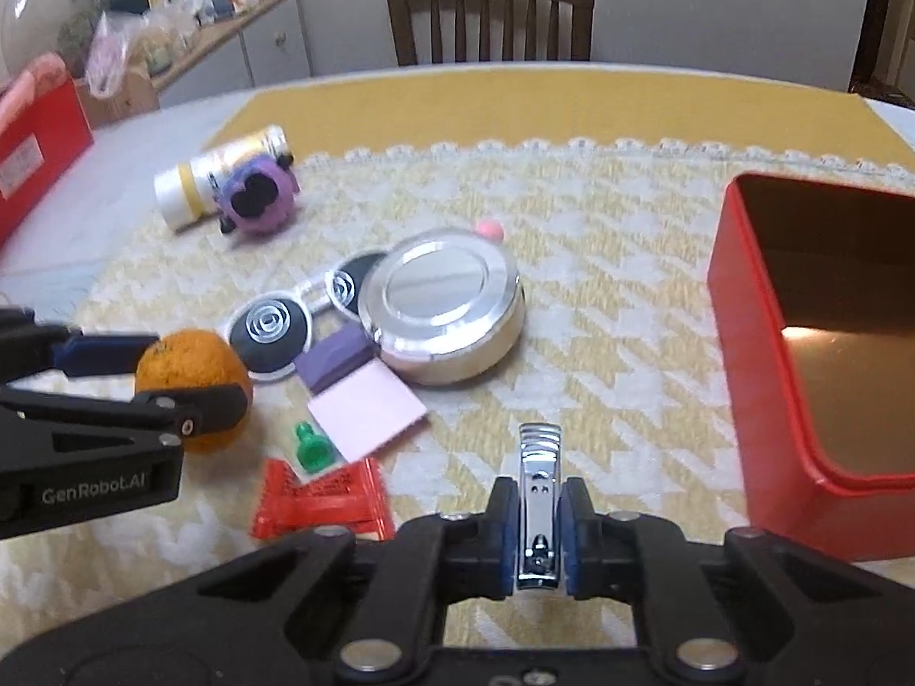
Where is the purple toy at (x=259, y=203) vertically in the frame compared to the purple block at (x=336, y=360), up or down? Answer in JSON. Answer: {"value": "up"}
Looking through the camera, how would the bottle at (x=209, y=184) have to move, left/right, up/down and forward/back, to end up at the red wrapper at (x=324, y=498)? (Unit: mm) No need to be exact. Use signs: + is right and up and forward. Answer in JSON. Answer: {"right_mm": 156, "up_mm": -179, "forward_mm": -144}
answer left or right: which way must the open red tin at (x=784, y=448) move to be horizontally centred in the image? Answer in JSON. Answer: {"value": "left"}
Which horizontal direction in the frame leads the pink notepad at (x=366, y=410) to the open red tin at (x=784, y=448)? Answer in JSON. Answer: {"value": "right"}
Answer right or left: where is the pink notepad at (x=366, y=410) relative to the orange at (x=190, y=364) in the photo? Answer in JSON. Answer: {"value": "right"}
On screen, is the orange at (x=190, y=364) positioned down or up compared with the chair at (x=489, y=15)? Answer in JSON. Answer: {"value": "down"}
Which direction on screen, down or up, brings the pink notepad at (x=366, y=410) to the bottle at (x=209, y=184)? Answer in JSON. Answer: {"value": "up"}
